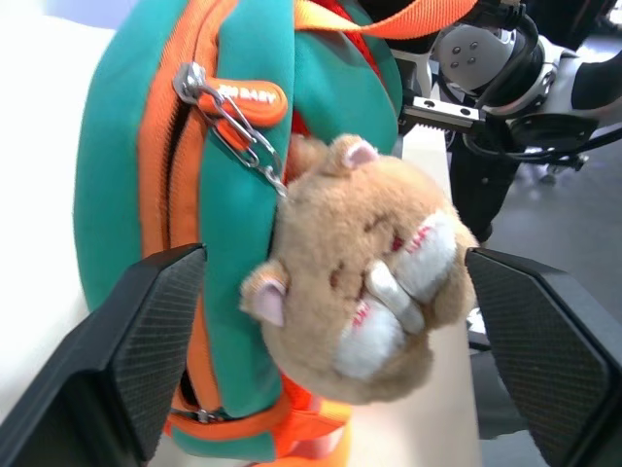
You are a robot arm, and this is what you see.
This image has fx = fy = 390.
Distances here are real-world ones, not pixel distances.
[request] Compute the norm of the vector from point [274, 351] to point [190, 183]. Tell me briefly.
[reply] 5.8 cm
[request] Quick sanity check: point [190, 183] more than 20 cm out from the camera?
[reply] No.
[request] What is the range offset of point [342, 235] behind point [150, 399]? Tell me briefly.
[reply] By about 4.2 cm.
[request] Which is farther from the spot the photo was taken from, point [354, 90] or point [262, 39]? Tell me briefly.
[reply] Point [354, 90], I'd say.
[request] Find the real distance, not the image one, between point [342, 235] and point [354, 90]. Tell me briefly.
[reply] Roughly 6.3 cm.
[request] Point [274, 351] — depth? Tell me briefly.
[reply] It's 12.2 cm away.
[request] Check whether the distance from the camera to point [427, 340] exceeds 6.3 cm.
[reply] Yes.
